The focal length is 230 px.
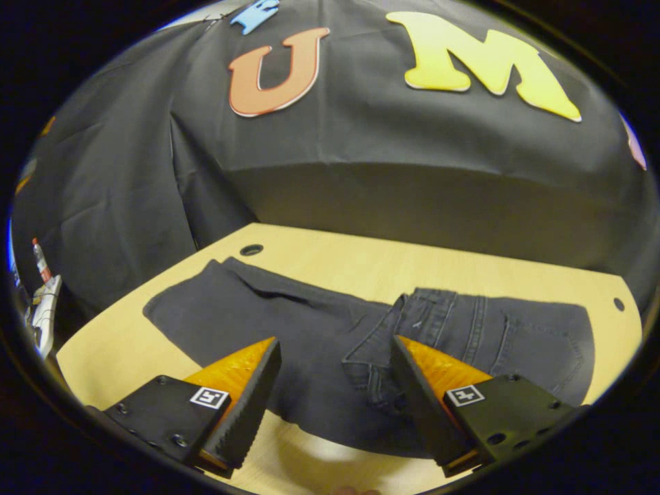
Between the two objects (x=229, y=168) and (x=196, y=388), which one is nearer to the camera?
(x=196, y=388)

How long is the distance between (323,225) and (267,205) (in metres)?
0.17

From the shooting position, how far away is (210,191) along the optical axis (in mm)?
666

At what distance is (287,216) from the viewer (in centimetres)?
60.0

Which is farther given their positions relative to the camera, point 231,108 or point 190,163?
point 190,163

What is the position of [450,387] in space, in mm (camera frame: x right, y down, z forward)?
(56, 73, 71)

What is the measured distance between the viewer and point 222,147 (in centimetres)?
52.0

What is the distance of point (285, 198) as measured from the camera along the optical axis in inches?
21.75

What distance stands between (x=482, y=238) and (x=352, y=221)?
31.3 cm

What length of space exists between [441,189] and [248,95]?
0.54 meters

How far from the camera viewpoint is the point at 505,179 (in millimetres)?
298

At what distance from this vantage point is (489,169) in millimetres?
301

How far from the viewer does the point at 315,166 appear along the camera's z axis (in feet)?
1.47

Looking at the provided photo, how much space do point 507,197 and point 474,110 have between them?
204mm

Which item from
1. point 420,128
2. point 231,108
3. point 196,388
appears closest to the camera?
point 196,388

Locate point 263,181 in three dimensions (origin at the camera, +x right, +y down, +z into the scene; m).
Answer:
(-0.174, -0.197, 0.535)

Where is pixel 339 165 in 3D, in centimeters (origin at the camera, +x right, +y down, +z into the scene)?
(2.0, -18.9, 41.8)

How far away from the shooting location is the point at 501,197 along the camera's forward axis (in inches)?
12.95

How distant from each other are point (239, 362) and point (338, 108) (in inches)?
18.50

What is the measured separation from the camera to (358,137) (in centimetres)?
37.2

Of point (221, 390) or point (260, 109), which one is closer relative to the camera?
point (221, 390)

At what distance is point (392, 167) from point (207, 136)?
0.55m

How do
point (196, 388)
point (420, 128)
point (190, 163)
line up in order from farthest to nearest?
point (190, 163) > point (420, 128) > point (196, 388)
